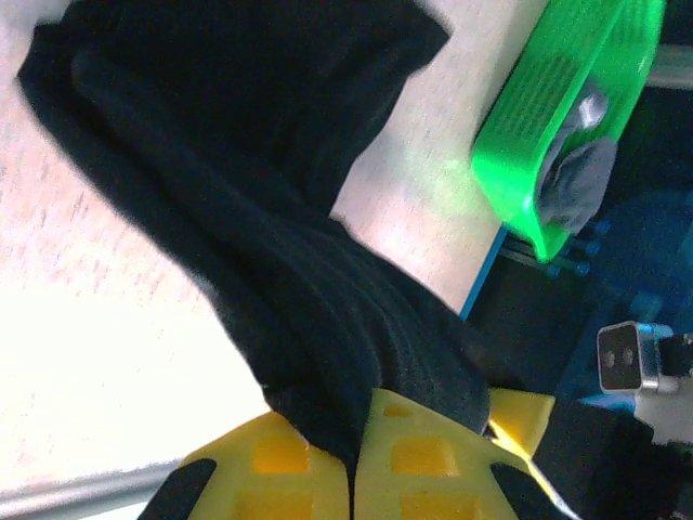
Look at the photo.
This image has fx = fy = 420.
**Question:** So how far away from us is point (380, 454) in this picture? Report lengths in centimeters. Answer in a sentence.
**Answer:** In camera coordinates, point (380, 454) has a depth of 6.5cm.

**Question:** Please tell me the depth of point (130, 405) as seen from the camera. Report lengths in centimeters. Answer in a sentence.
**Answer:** Point (130, 405) is at a depth of 29.1cm.

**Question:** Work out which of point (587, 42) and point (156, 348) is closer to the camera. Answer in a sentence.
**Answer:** Of point (156, 348) and point (587, 42), the one nearer the lens is point (156, 348).

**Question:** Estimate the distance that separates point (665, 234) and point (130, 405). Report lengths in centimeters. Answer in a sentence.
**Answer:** The straight-line distance between point (665, 234) and point (130, 405) is 71.9cm.

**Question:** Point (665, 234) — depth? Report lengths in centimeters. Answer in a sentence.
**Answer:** In camera coordinates, point (665, 234) has a depth of 61.9cm.

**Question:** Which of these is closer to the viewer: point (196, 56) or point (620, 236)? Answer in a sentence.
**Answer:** Comparing point (196, 56) with point (620, 236), the nearer to the camera is point (196, 56).

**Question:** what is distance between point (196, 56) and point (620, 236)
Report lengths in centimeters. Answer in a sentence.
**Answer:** In the real scene, point (196, 56) and point (620, 236) are separated by 66.6cm, point to point.

